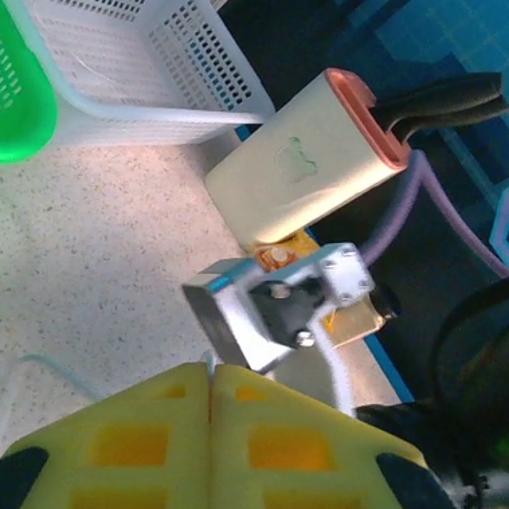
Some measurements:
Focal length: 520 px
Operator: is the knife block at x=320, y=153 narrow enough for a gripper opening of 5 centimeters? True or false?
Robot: False.
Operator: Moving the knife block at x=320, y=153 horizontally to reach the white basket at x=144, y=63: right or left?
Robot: Left.
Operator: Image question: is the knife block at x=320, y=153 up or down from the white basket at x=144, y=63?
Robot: Down.
